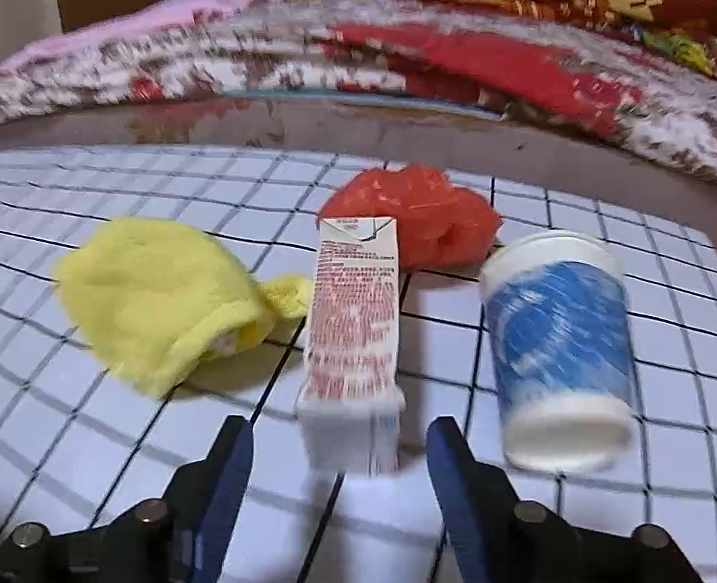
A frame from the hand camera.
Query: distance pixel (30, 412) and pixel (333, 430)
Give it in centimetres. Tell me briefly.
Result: The Euclidean distance from pixel (30, 412) to pixel (333, 430) measures 17 centimetres.
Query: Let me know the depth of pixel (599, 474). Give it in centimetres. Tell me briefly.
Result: From the viewpoint of this photo, pixel (599, 474) is 16 centimetres away.
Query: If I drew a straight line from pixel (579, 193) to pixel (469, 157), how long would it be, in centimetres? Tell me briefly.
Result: The distance of pixel (579, 193) from pixel (469, 157) is about 12 centimetres.
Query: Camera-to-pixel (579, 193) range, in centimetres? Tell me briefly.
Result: Along the camera's viewing axis, pixel (579, 193) is 38 centimetres out.
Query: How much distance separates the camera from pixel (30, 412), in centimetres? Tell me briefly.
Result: Pixel (30, 412) appears at a camera distance of 18 centimetres.
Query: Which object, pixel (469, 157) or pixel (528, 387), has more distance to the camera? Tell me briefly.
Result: Of pixel (469, 157) and pixel (528, 387), the one farther from the camera is pixel (469, 157).
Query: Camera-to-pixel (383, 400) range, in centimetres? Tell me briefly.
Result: Pixel (383, 400) sits 13 centimetres from the camera.
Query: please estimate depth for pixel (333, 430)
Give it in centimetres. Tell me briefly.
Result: Relative to the camera, pixel (333, 430) sits at a depth of 14 centimetres.
